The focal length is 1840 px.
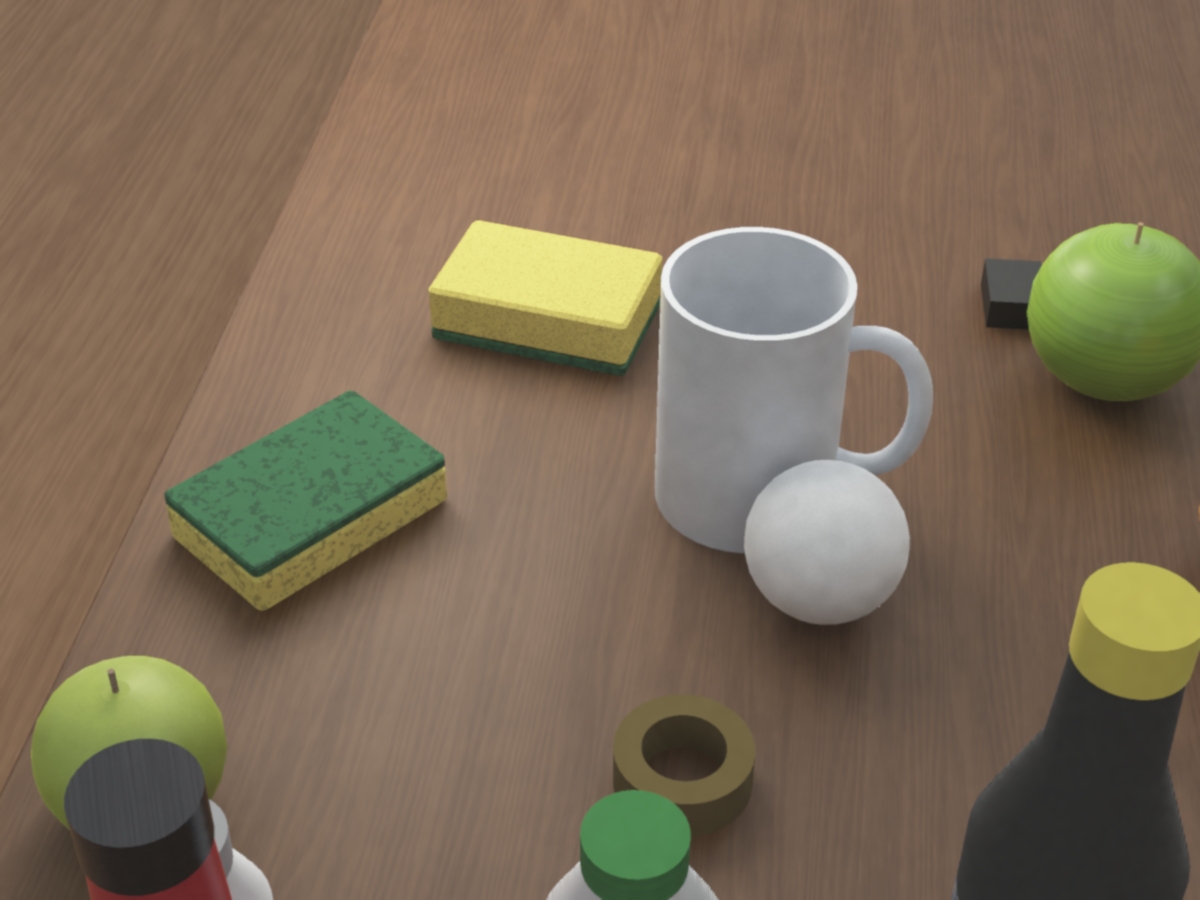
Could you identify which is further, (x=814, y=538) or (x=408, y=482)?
(x=408, y=482)

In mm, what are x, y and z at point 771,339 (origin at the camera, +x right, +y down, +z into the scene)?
(67, -43, 718)

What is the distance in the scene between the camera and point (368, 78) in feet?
3.624

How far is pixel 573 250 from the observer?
0.913 metres

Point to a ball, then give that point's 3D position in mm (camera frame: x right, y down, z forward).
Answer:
[826,542], at (88, 36, 716)

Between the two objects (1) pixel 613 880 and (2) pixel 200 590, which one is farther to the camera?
(2) pixel 200 590

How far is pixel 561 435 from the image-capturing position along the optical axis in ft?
2.794

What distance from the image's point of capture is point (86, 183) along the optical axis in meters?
2.244

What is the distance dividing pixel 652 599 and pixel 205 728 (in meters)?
0.203

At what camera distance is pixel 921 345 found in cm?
90.5

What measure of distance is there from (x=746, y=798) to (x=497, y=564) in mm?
163

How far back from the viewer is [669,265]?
75.7cm

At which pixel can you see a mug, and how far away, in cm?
(760,384), 73.2 cm

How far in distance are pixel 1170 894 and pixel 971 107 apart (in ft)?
2.227

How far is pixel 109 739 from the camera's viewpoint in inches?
24.99

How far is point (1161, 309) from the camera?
82.0cm

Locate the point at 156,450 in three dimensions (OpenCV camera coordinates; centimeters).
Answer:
(-44.9, 0.1, 186.4)

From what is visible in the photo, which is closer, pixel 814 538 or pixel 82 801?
pixel 82 801

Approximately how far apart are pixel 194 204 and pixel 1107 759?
1892 millimetres
